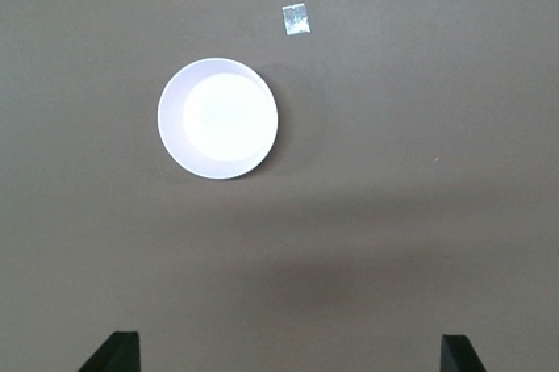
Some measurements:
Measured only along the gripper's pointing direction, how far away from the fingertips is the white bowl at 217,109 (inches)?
15.0

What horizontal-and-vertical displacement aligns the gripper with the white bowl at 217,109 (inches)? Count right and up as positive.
(-4.1, 2.9)

